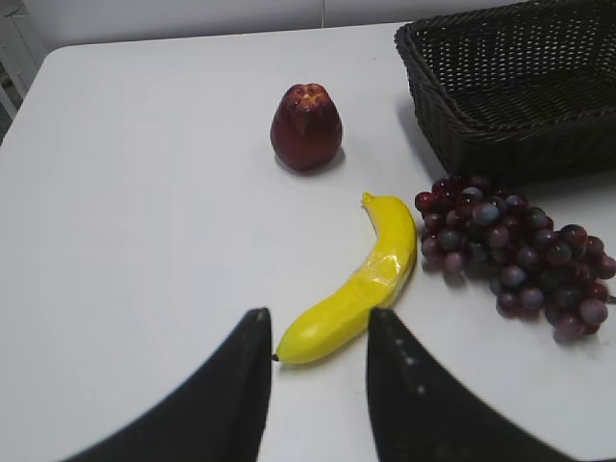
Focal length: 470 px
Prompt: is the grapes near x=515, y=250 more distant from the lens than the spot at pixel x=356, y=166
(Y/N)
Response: N

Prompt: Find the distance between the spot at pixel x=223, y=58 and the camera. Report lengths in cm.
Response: 64 cm

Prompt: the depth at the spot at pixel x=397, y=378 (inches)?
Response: 3 in

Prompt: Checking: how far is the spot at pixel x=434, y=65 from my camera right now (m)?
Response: 0.51 m

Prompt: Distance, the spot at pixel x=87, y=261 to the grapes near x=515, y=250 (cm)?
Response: 36 cm

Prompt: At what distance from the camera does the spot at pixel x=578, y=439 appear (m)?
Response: 0.32 m

